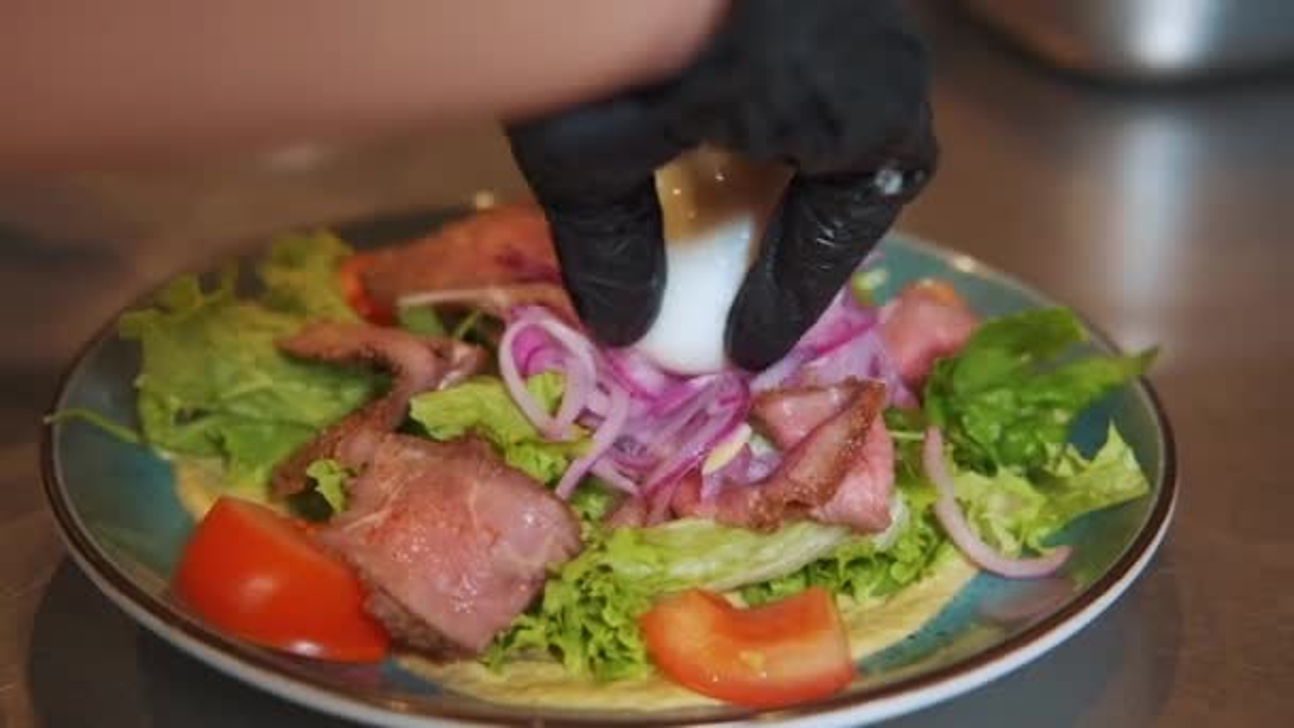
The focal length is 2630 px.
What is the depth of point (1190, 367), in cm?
78.6
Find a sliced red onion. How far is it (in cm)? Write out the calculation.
Location: (969, 533)
Opposite edges: (922, 450), (1031, 577)
Size in pixels = sqrt((1031 - 922)^2 + (577 - 450)^2) = 167 px
True size: about 4.1 cm
Distance = focal length * true size / size in pixels = 2630 * 4.1 / 167 = 64.6 cm
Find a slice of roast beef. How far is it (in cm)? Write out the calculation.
Location: (450, 541)
Opposite edges: (341, 514), (558, 565)
Size in pixels = sqrt((558 - 341)^2 + (565 - 514)^2) = 223 px
True size: about 5.1 cm
Distance = focal length * true size / size in pixels = 2630 * 5.1 / 223 = 60.1 cm
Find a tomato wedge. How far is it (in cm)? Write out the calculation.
Location: (752, 648)
Opposite edges: (645, 637), (848, 656)
Size in pixels = sqrt((848 - 645)^2 + (656 - 637)^2) = 204 px
True size: about 4.6 cm
Distance = focal length * true size / size in pixels = 2630 * 4.6 / 204 = 59.3 cm
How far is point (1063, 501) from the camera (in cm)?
65.9
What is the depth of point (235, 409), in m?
0.684
